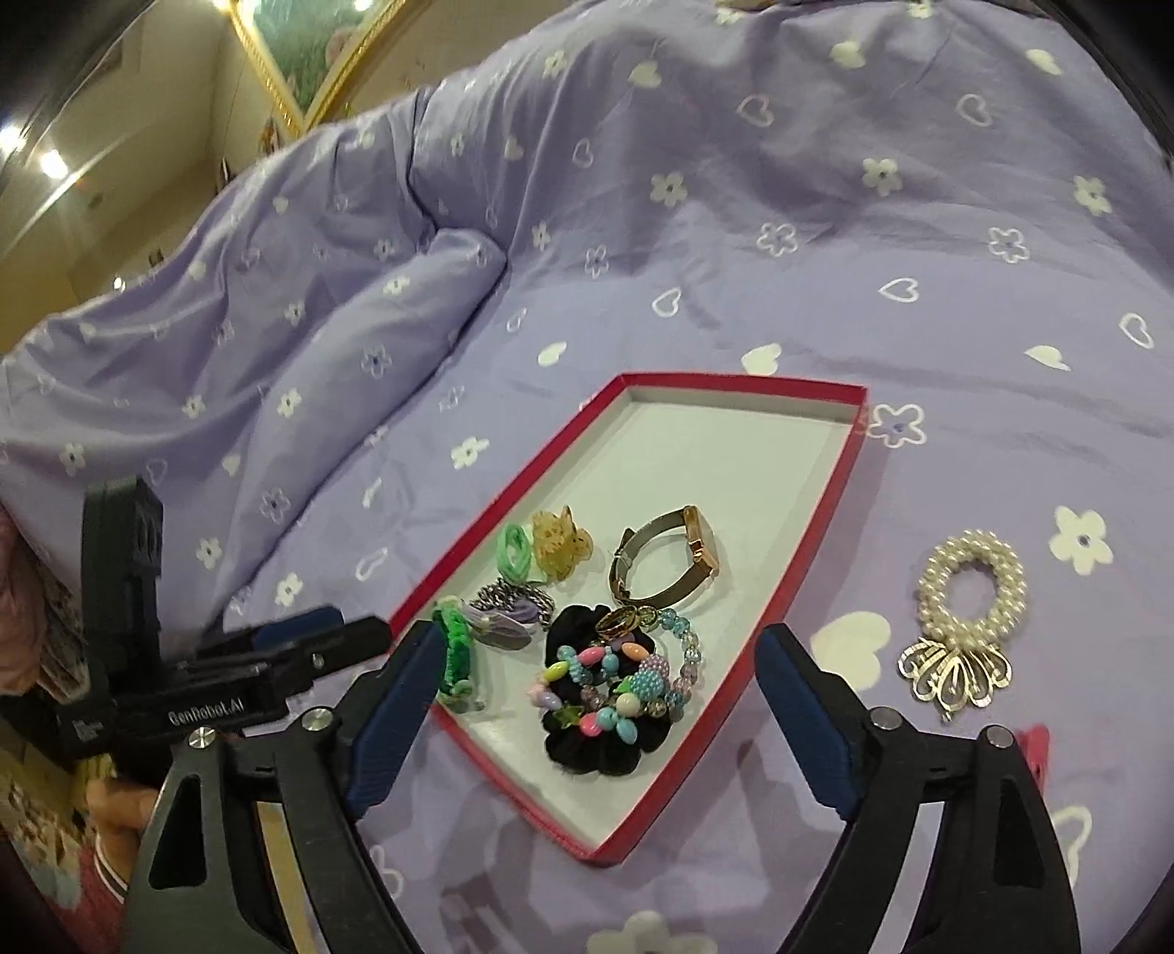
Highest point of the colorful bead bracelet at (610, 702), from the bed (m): 0.030
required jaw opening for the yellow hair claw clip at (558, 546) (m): 0.031
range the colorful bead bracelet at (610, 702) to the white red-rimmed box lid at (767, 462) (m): 0.175
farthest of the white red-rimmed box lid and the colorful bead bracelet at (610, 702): white red-rimmed box lid
